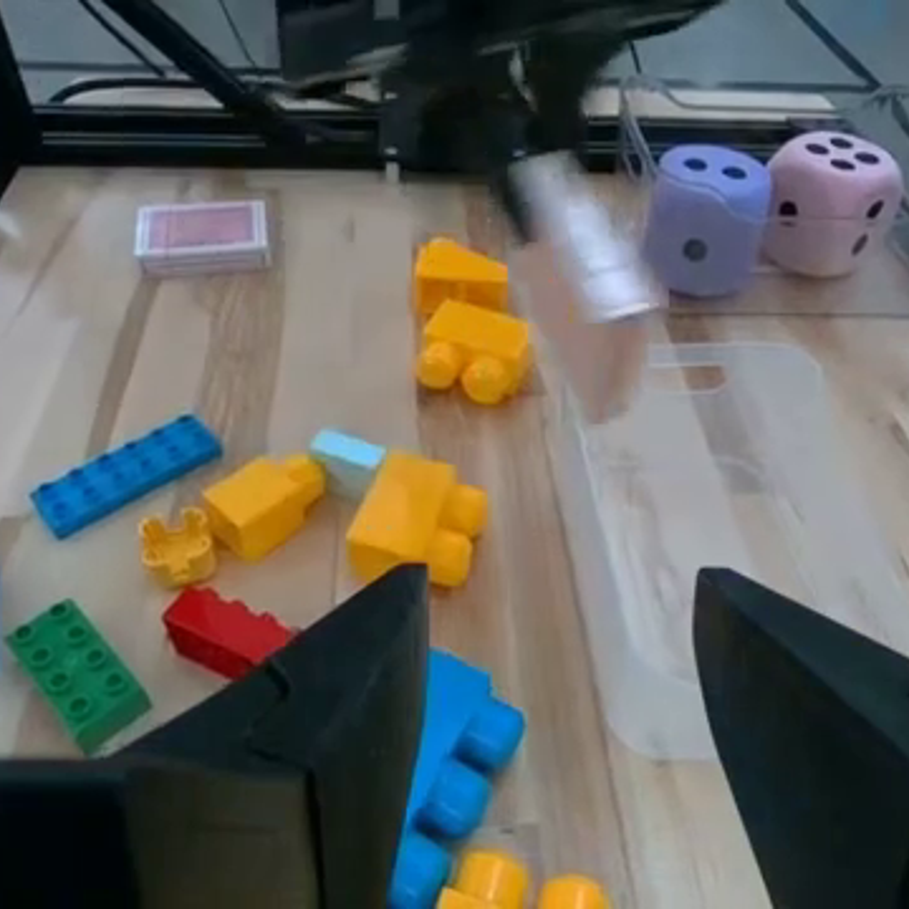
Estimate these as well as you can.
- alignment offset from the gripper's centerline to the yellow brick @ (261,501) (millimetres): 124 to the left, 108 down
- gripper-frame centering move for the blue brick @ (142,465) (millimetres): 199 to the left, 105 down
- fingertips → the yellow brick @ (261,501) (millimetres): 326
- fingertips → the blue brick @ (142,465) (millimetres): 392
